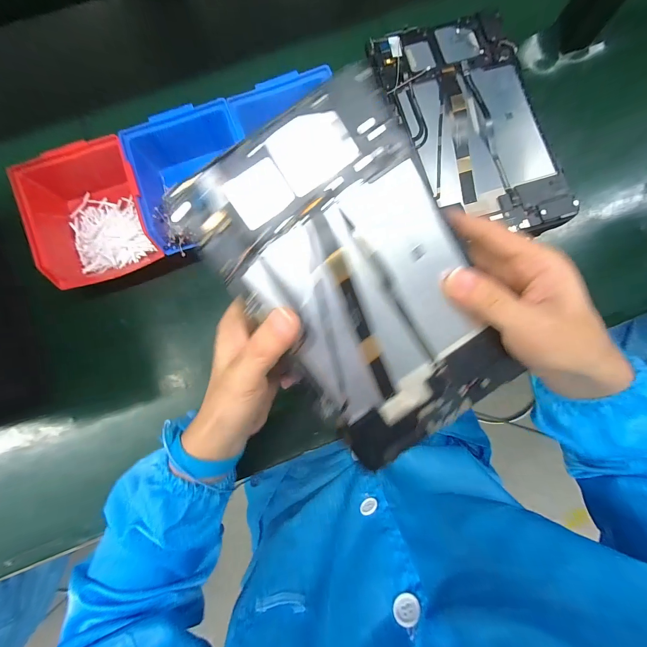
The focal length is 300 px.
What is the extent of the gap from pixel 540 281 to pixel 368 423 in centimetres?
15.1

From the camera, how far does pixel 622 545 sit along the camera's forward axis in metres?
0.26

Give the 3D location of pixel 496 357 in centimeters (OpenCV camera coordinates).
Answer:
(12.7, 2.5, 21.7)

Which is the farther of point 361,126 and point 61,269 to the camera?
point 61,269

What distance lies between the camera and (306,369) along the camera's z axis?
0.684 ft

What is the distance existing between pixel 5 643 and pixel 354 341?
96.6cm

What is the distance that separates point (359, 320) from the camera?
207mm

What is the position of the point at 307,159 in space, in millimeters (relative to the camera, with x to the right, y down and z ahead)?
(-10, -107, 192)

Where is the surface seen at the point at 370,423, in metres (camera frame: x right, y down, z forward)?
(0.035, 0.074, 0.219)

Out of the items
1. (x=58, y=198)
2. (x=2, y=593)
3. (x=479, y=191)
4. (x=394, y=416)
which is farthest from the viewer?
(x=2, y=593)

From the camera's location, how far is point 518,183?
0.29 meters

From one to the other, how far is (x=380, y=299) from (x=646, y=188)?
17.88 inches

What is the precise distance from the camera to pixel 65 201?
0.36 m

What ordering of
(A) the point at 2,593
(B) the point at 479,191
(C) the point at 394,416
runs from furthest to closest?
(A) the point at 2,593 → (B) the point at 479,191 → (C) the point at 394,416

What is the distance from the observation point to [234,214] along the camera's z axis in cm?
19.2

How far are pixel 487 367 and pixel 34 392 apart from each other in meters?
0.49

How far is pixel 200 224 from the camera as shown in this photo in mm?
189

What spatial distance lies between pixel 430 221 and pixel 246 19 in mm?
1071

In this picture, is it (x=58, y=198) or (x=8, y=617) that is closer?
(x=58, y=198)

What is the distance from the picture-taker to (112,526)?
0.24 metres

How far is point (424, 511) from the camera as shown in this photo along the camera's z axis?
1.021 feet

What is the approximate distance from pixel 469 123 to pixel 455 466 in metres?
0.41
